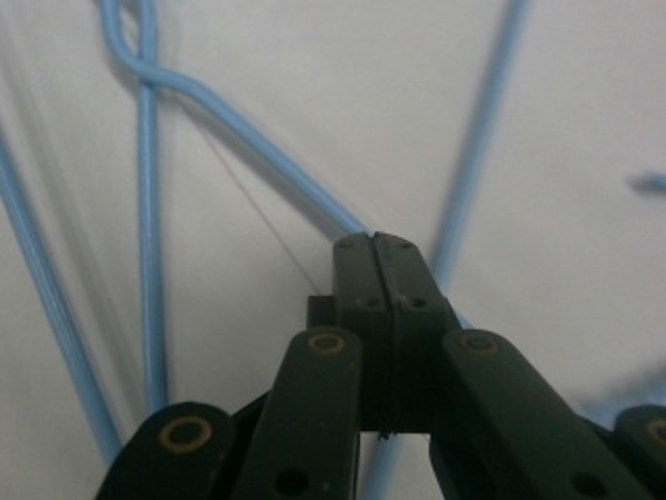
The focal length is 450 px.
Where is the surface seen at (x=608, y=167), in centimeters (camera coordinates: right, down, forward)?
(8.2, -2.5, 13.4)

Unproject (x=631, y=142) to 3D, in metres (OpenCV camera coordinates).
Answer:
(0.090, -0.032, 0.136)

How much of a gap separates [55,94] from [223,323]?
0.075 meters

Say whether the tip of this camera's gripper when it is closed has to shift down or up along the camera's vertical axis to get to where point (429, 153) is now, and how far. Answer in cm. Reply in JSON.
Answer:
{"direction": "up", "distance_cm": 3.4}

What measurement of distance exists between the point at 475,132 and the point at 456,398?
9.1 cm

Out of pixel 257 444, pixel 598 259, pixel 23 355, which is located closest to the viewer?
pixel 257 444

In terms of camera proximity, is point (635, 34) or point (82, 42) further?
point (635, 34)

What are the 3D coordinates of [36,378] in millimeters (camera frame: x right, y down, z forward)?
(-72, 31, 108)

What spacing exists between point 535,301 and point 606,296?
22mm

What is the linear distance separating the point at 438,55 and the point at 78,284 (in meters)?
0.117

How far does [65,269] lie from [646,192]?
16.4cm

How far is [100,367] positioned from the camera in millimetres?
110

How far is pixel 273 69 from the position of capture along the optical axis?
12.6 centimetres

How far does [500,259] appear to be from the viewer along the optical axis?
0.127 metres

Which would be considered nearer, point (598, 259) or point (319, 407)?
point (319, 407)

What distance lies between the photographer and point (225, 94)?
0.404ft

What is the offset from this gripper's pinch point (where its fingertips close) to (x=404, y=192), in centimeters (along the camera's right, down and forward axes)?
(1.2, -2.2, 1.3)

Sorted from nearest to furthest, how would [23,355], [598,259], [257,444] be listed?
1. [257,444]
2. [23,355]
3. [598,259]

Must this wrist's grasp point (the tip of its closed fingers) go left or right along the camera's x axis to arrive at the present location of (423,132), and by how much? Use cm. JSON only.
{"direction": "right", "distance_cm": 1.8}

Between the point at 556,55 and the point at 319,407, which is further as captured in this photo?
the point at 556,55

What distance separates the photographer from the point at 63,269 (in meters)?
0.112

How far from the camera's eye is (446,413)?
0.228ft

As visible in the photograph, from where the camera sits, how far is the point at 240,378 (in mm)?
114

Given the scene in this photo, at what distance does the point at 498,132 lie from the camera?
13.1 cm

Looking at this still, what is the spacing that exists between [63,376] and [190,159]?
0.062 metres

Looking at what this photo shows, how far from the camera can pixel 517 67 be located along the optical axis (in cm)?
13.5

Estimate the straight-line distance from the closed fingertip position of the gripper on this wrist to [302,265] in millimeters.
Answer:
18
